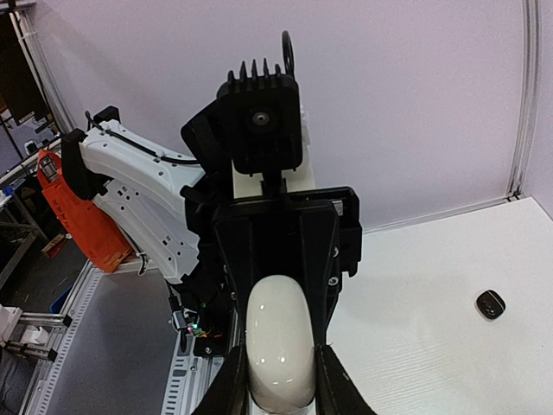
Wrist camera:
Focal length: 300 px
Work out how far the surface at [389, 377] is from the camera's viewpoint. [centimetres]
38.0 cm
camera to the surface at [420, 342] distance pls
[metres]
0.408 m
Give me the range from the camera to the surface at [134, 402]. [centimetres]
43.1 cm
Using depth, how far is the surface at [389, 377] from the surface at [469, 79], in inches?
22.6 in
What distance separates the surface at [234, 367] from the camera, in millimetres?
77 mm
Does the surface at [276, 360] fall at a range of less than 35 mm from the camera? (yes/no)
no
